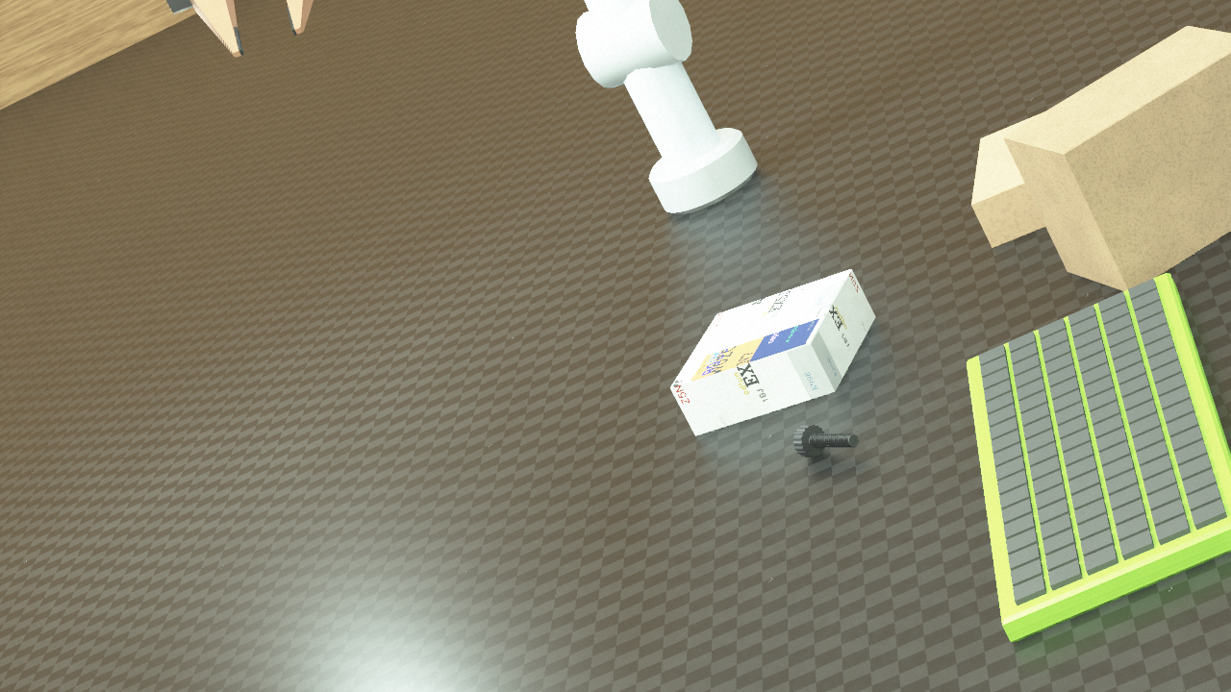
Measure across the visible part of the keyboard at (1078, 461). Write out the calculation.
Actual size ≈ 13.0 cm
Endpoints: (986, 501), (1213, 405)
Apparent size = √((1213 - 986)² + (501 - 405)²) = 246 px
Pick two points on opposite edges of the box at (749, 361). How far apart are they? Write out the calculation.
Actual size ≈ 14.3 cm
Endpoints: (670, 388), (874, 320)
Apparent size = √((874 - 670)² + (388 - 320)²) = 215 px
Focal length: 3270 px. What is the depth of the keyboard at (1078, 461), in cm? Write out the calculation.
Depth = focal length · actual size / apparent size = 3270 · 13.0 / 246 = 172.8 cm
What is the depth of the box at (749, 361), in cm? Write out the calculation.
Depth = focal length · actual size / apparent size = 3270 · 14.3 / 215 = 217.5 cm
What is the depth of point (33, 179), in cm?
397.3
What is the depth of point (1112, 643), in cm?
155.5
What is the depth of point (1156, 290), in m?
1.88
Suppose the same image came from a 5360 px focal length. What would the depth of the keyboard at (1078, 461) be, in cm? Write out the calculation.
Depth = focal length · actual size / apparent size = 5360 · 13.0 / 246 = 283.3 cm
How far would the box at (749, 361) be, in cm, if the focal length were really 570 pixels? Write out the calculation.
Depth = focal length · actual size / apparent size = 570 · 14.3 / 215 = 37.9 cm
